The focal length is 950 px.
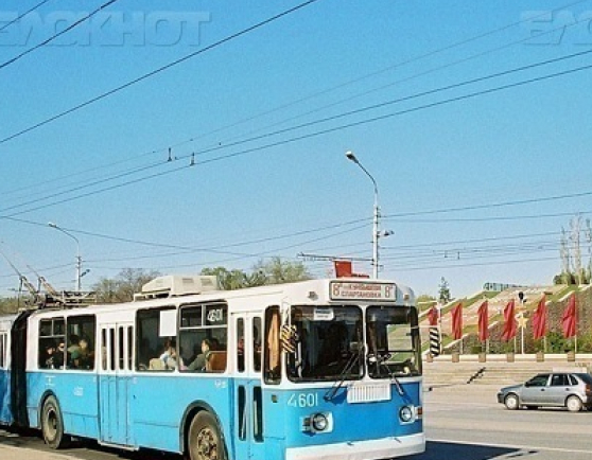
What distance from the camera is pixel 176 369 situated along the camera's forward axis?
49.8 feet

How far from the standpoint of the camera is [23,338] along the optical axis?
2150cm

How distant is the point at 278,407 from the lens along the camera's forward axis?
1276 centimetres

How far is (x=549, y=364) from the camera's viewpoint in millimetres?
57162

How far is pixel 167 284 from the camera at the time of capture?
16.4m

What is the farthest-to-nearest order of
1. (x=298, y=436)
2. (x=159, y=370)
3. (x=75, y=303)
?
(x=75, y=303)
(x=159, y=370)
(x=298, y=436)

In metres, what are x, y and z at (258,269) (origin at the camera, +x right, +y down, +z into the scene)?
(-3.01, 3.18, 75.80)

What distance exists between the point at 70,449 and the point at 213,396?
6683 mm

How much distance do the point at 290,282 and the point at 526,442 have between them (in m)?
8.88

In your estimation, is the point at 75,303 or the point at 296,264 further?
the point at 296,264

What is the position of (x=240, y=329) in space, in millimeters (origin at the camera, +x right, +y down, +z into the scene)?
(-805, 1434, 13693)

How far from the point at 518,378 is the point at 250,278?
25.0 m

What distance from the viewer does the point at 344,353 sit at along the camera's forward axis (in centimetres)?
1321

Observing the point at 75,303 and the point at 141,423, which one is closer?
the point at 141,423

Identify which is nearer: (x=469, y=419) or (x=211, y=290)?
(x=211, y=290)

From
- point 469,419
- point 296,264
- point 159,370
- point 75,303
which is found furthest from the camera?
point 296,264

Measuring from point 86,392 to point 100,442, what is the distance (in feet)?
3.40

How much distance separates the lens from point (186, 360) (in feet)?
49.1

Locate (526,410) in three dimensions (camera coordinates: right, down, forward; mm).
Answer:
(8381, 6572, 34324)

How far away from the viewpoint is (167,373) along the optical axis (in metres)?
15.4

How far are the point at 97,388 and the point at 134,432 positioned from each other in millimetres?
1766

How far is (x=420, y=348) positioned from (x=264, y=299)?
2685 mm

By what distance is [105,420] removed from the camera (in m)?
17.4
